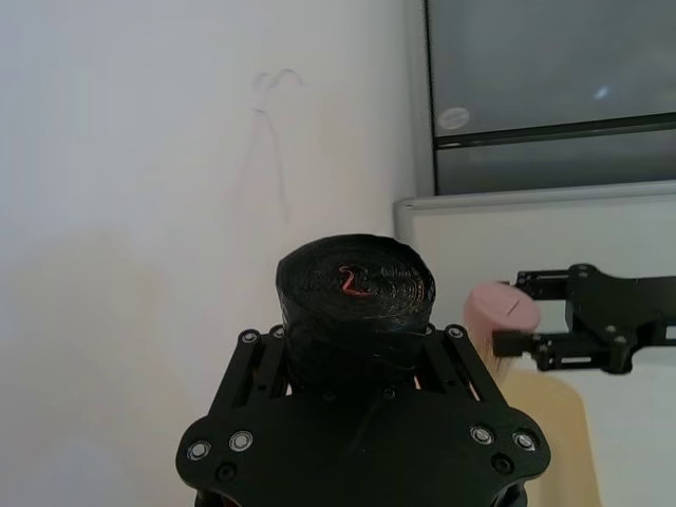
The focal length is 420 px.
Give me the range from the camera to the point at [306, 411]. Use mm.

It's about 110 millimetres away.

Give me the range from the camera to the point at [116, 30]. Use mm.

It's about 198 millimetres away.

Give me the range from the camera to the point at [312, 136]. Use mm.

It's about 443 millimetres away.

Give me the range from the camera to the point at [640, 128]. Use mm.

It's about 1161 millimetres away.

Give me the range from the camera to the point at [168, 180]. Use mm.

It's about 242 millimetres away.

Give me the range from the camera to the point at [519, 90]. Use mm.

It's about 1210 millimetres away.

